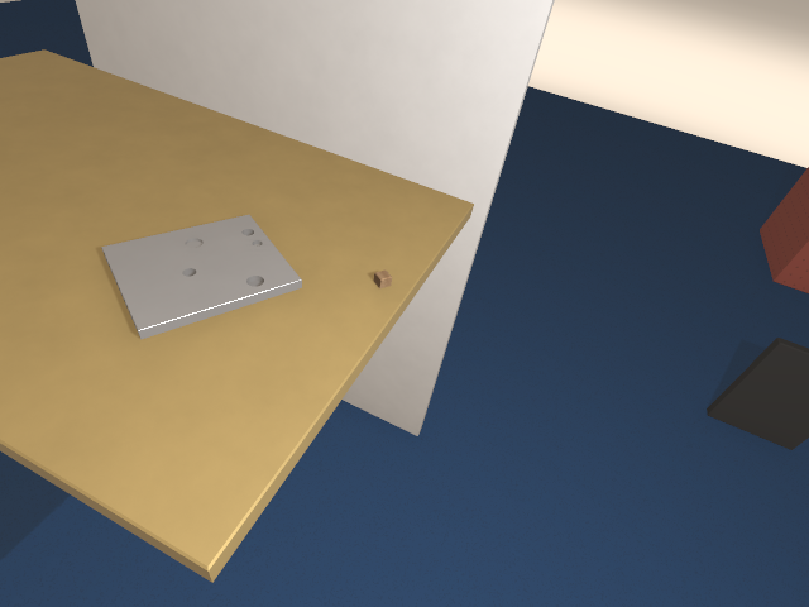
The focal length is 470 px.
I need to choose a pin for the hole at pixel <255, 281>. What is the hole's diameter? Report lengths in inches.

approx. 0.8 inches

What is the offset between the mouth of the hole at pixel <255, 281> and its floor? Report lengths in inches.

approx. 0.3 inches

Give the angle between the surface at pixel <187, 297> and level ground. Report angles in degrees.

approx. 0 deg

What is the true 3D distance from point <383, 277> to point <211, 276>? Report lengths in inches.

approx. 8.3 inches

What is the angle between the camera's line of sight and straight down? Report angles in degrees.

approx. 48 deg

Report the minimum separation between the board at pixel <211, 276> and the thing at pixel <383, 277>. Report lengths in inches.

approx. 3.7 inches

